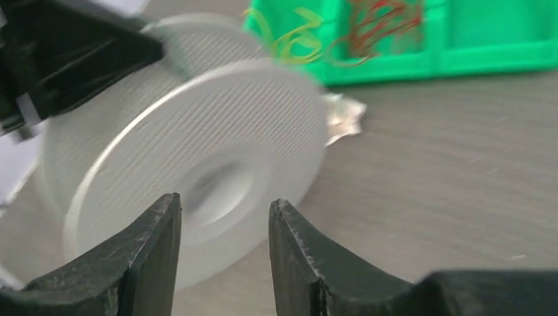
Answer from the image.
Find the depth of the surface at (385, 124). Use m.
Along the camera's viewing axis, the surface at (385, 124) is 0.533 m out.

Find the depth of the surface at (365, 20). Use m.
Along the camera's viewing axis, the surface at (365, 20) is 0.609 m out.

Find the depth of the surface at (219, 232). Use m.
Along the camera's viewing axis, the surface at (219, 232) is 0.299 m out.

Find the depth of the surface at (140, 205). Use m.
Along the camera's viewing axis, the surface at (140, 205) is 0.228 m out.

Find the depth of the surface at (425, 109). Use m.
Along the camera's viewing axis, the surface at (425, 109) is 0.526 m out.

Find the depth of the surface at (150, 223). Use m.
Along the camera's viewing axis, the surface at (150, 223) is 0.111 m out.

